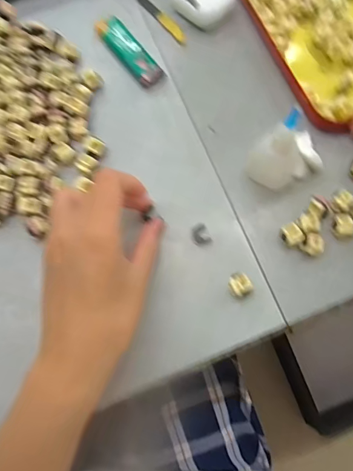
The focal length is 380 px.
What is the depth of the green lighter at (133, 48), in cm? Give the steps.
Opposite edges: (100, 19), (156, 83)
Physical span ~ 7.5 cm
Span in pixels = sqrt((156 - 100)**2 + (83 - 19)**2) = 85 px
Distance = focal length * physical span / span in pixels = 380 * 7.5 / 85 = 33.5 cm
